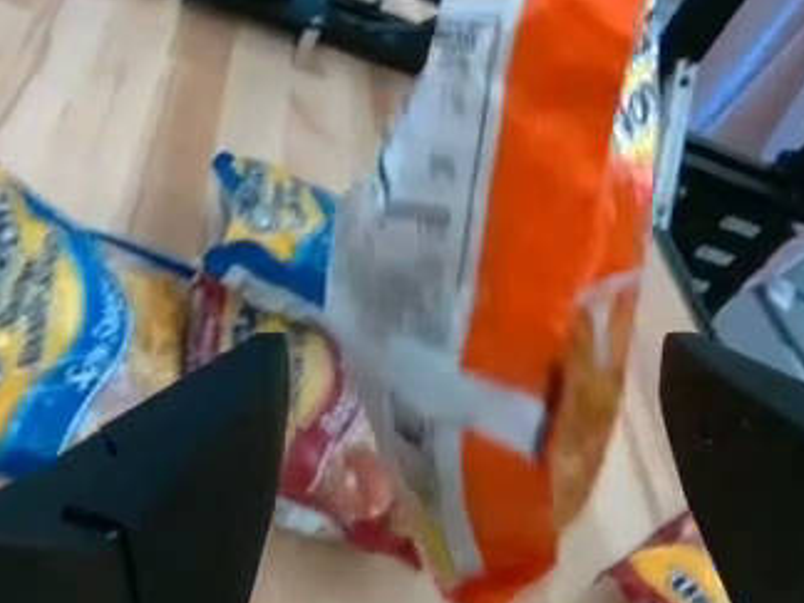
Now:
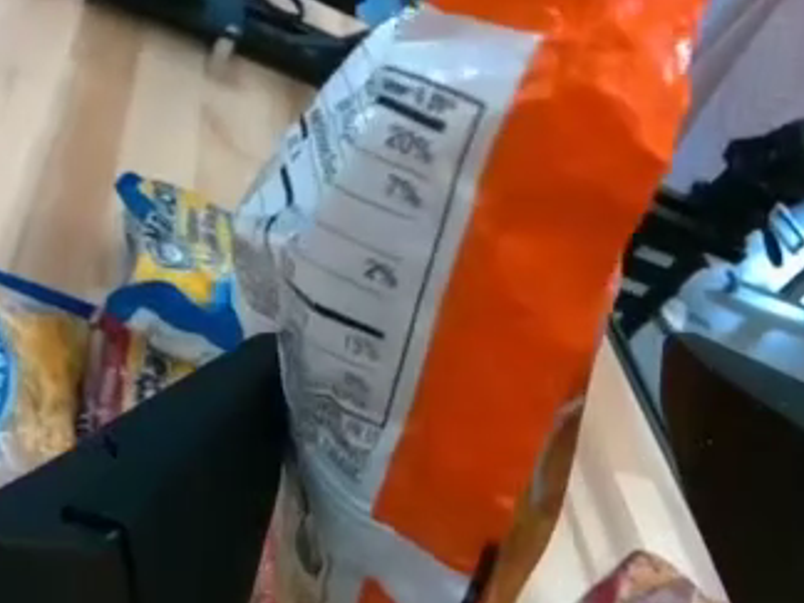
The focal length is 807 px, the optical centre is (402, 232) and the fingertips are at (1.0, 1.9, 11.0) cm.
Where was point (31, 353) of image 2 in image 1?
[142, 304]
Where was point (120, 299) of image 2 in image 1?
[216, 257]
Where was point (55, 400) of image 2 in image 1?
[164, 342]
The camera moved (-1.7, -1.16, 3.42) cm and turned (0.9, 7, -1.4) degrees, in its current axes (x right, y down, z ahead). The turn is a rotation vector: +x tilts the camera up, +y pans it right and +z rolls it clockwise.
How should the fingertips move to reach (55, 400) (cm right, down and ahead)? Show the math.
Same point in image 1: (164, 342)
Lens distortion: small
With the camera's turn undone = (164, 342) rotated by (-0.9, -7, 1.4) degrees = (49, 353)
Disparity in y = 353 − 400 = -47 px
Pixels from centre = 353 − 232 = 121 px
Depth = (focal length × move down − pixels from centre × move ahead) ÷ disparity = (807 × (-1.16) − 121 × 3.42) ÷ (-47) = (-936.12 − 413.82) ÷ (-47) = -1349.94 ÷ (-47) = 28.7 cm
Right of the camera = (x − centre x) × depth ÷ focal length = (55 − 402) × 28.7 ÷ 807 = -12.3 cm
Down from the camera = (y − centre y) × depth ÷ focal length = (400 − 232) × 28.7 ÷ 807 = 6.0 cm
From the fingertips = (right, down, depth) − fingertips = (-12.3, 6.0, 28.7) − (1.0, 1.9, 11.0) = (-13.3, 4.1, 17.7) cm
Would closing now pinch that exact spot? no
